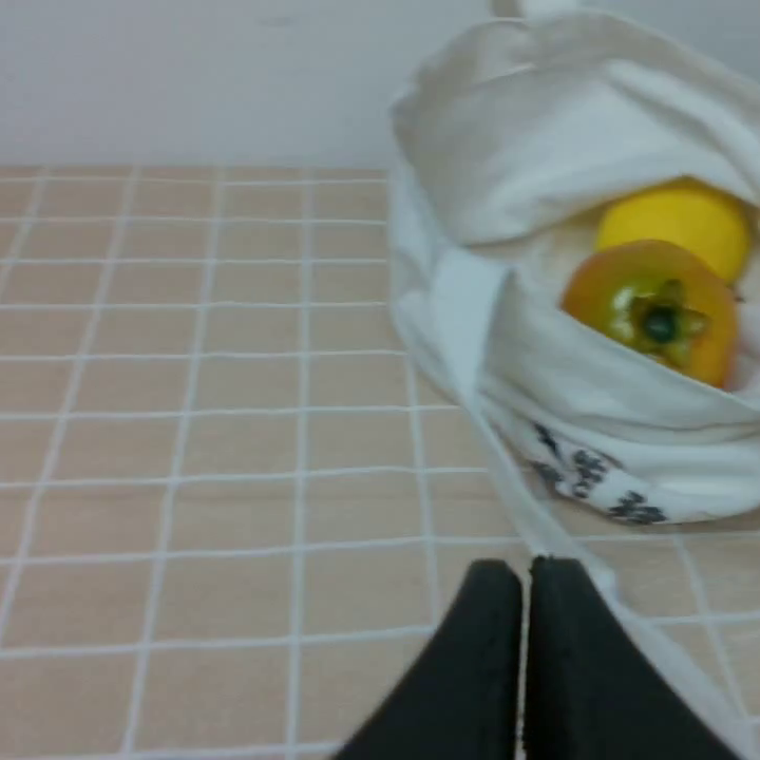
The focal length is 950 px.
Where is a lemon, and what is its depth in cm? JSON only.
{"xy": [680, 212], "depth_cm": 43.9}
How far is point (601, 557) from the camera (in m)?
0.358
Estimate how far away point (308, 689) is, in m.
0.307
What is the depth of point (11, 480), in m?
0.366
